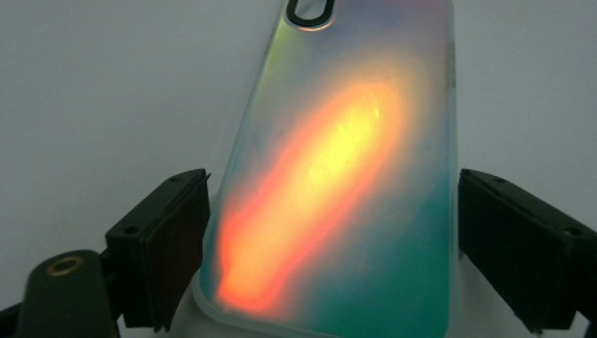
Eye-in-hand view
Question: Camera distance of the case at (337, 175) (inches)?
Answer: 3.8 in

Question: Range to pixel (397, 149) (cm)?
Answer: 10.1 cm

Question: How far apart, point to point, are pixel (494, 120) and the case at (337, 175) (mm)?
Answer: 72 mm

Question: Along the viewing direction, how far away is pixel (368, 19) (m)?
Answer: 0.130 m

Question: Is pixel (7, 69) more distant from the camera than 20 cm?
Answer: No

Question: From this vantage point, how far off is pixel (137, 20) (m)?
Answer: 0.143 m

